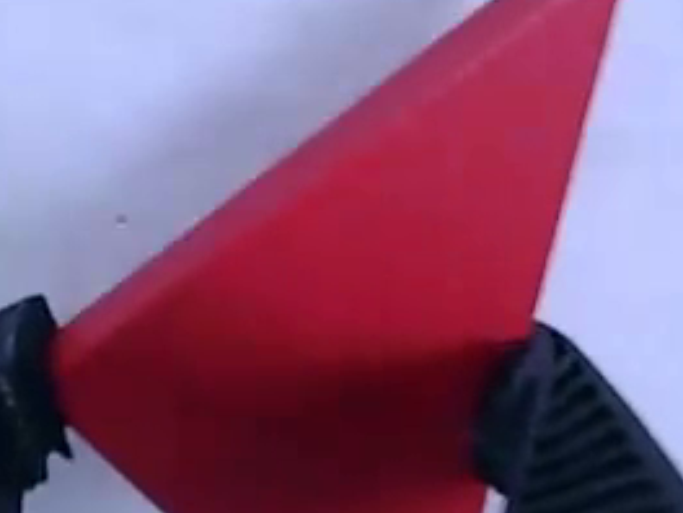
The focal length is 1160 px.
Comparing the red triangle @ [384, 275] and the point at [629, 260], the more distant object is the point at [629, 260].
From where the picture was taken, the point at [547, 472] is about 105 mm away.
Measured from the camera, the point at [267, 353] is 121 mm away.
